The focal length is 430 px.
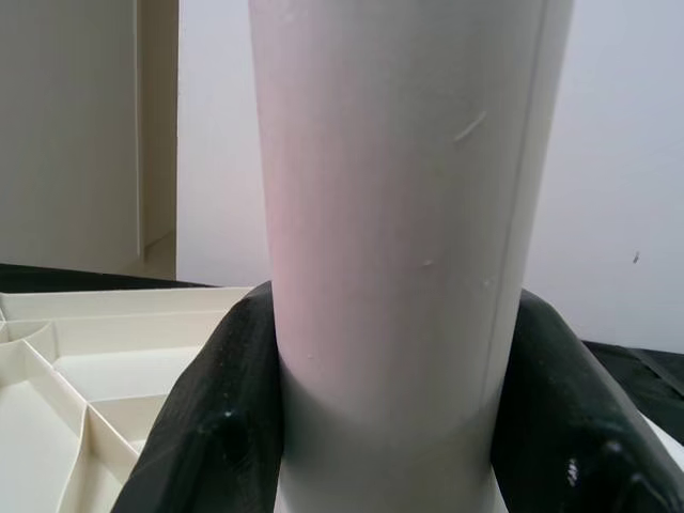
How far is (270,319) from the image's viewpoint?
0.072 m

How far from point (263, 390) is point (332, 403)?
0.010 m

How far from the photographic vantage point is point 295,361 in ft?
0.208

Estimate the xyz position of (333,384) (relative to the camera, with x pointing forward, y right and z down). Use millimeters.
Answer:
(61, -1, 19)

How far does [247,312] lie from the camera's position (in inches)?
2.87

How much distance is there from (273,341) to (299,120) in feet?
0.112

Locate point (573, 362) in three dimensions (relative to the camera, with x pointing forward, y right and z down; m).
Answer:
(0.060, 0.032, 0.015)

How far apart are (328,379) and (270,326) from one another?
1.5 centimetres

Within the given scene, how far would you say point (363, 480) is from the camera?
67 mm

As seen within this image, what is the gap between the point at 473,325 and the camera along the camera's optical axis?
0.188 feet

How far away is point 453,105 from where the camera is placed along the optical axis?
0.166ft

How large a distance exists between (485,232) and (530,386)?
2.3cm

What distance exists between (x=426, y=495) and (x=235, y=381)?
0.036m

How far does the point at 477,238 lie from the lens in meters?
0.055

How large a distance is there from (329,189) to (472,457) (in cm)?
4.8

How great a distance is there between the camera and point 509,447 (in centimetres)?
6.5

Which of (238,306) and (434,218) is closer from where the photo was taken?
(434,218)

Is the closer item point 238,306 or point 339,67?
point 339,67

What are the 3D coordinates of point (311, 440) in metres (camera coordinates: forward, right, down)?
(0.068, -0.005, 0.029)

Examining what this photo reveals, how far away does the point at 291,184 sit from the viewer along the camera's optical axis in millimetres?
57
